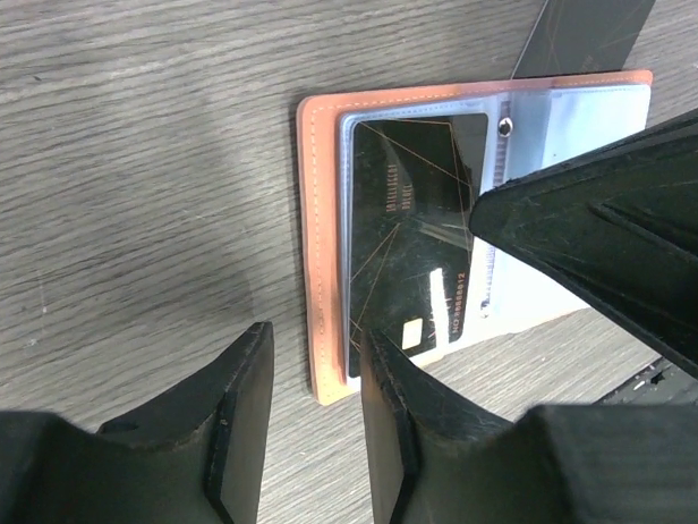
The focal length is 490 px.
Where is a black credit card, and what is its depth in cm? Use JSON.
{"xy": [417, 155], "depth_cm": 15.7}
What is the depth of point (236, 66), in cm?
12.7
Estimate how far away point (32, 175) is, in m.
0.113
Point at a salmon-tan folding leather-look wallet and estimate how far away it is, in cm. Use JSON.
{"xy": [558, 112], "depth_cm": 17.6}
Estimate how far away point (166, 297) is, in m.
0.140
